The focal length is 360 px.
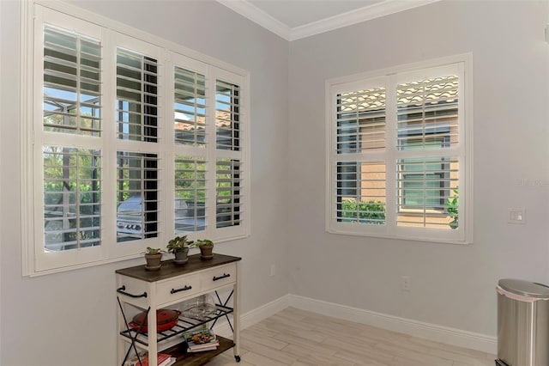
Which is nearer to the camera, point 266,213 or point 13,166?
point 13,166

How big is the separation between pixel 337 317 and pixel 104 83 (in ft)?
9.77

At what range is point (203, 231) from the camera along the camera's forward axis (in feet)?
9.80

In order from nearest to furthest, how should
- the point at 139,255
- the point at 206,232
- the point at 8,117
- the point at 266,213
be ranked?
the point at 8,117 < the point at 139,255 < the point at 206,232 < the point at 266,213

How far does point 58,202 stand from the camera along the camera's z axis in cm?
206

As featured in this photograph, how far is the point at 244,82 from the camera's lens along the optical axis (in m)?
3.43

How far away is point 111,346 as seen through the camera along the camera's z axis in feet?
7.61

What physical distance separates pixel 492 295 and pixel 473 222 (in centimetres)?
60

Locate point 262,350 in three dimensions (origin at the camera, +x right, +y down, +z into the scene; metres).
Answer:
(-0.10, 1.38, 2.94)

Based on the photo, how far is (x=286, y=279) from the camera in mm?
4016

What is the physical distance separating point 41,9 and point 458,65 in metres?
3.03

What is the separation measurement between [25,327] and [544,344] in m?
3.11

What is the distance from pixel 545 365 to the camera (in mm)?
2320

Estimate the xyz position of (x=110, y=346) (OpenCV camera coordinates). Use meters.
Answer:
(-1.06, 1.06, 2.32)

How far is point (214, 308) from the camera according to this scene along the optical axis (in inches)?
108

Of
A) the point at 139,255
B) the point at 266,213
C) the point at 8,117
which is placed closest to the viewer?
the point at 8,117

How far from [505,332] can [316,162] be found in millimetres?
2182

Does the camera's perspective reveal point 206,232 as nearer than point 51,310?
No

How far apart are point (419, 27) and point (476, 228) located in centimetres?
183

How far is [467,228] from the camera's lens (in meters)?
2.97

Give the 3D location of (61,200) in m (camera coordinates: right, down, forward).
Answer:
(-1.23, 0.10, 2.06)

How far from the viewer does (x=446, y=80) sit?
3090 millimetres

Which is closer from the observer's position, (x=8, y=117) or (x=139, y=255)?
(x=8, y=117)
